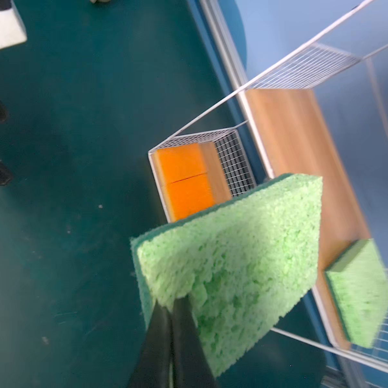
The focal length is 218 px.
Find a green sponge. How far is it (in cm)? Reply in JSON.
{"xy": [233, 268], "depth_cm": 9.6}
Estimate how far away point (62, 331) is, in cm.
31.7
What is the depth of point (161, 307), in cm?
7.8
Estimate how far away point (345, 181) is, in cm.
34.6
